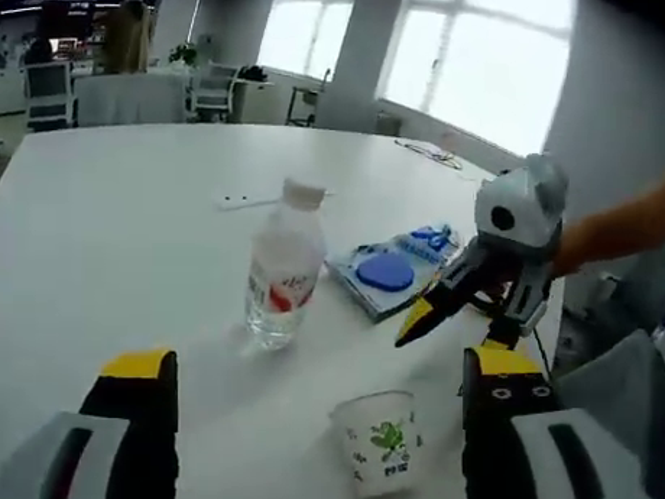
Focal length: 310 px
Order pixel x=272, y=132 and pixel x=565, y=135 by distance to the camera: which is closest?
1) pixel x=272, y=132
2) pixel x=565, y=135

1) pixel x=272, y=132

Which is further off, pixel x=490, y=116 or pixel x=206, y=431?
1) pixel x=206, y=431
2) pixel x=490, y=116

2) pixel x=490, y=116

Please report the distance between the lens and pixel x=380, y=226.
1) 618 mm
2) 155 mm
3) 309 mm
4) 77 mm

1) 618 mm

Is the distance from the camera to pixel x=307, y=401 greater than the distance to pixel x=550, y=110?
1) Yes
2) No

2) No

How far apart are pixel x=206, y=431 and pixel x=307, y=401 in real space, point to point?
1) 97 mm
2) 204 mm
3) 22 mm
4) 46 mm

1) 97 mm

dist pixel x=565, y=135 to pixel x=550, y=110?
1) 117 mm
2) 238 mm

2) 238 mm

